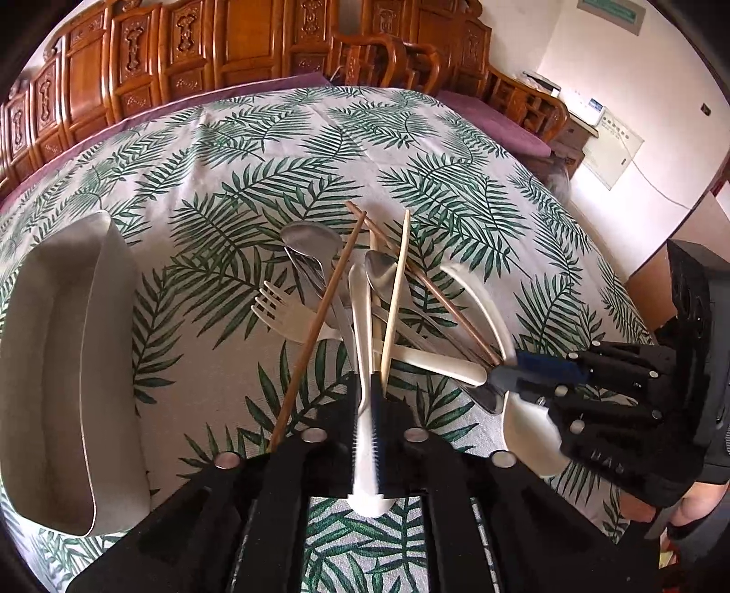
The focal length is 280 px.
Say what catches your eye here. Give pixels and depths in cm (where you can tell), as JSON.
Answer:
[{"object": "long grey tray", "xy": [114, 319]}, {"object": "straight white spoon", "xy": [358, 310], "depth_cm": 17.2}, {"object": "white fork", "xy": [283, 310], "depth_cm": 16.4}]

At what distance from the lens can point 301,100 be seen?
14.64 inches

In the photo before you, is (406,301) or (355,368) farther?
(406,301)

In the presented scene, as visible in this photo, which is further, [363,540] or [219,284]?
[219,284]

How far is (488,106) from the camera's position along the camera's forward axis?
3.126 feet

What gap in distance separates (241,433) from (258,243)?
0.446 ft

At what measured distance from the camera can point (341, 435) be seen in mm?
82

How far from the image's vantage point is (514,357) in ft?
0.535

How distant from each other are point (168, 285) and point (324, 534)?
19.0cm

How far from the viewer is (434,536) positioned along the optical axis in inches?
1.79

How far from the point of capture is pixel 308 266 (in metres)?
0.195

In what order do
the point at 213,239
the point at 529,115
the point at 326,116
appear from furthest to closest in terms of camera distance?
the point at 529,115, the point at 326,116, the point at 213,239

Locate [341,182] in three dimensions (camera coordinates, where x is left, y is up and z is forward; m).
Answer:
(0.023, 0.125, 0.254)

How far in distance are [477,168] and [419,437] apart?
37.1cm

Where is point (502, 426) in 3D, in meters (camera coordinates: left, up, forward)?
(-0.087, -0.073, 0.152)

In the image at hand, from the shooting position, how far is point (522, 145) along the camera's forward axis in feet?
2.502

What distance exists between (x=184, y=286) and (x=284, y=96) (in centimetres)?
42.6

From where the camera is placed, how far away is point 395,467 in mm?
73
